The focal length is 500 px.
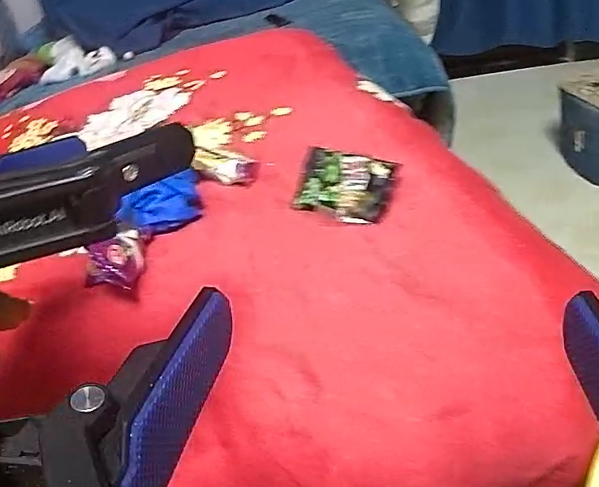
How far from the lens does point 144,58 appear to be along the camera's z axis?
132.2cm

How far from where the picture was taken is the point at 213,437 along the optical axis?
8.61 inches

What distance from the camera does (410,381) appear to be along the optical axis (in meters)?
0.22

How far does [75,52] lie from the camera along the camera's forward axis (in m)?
1.36

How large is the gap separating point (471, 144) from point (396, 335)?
4.548ft

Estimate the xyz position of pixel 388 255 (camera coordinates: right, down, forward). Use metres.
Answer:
(0.051, 0.007, 0.288)

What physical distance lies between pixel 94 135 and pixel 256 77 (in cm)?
20.8

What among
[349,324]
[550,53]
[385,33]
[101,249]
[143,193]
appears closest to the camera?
[349,324]

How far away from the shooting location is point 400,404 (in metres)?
0.21

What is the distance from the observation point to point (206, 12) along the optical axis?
1.51 meters

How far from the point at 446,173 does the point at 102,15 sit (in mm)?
1581

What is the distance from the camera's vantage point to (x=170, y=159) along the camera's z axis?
0.18 metres

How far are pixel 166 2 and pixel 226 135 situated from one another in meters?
1.34

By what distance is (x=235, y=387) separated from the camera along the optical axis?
0.24 metres

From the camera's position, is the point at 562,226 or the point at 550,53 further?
the point at 550,53

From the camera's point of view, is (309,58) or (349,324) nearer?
(349,324)

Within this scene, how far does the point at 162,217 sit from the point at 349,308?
166 millimetres

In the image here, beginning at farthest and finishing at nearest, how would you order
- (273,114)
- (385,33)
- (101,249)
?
(385,33) > (273,114) > (101,249)

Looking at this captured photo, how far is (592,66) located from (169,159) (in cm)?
219.2

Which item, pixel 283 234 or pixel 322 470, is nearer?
pixel 322 470

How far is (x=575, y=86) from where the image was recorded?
1.15 meters

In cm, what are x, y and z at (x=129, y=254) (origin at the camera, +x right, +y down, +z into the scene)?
(-10.9, 1.0, 30.6)

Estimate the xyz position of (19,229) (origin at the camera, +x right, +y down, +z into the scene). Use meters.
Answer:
(-0.082, -0.001, 0.128)
